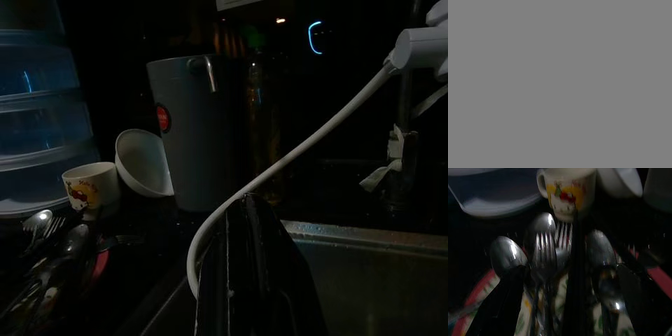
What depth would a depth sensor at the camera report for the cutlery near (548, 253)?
19.4 centimeters
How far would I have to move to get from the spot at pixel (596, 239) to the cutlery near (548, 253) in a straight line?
6.2 centimeters
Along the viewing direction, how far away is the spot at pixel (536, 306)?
15.4 centimeters
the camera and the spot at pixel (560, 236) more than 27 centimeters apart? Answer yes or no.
no
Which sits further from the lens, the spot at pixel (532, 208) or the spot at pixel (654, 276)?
the spot at pixel (532, 208)
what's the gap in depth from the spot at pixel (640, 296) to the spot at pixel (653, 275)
8.2 centimeters
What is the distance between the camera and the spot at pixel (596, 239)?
19.7 centimeters
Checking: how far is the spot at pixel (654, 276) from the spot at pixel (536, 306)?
12.2 centimeters
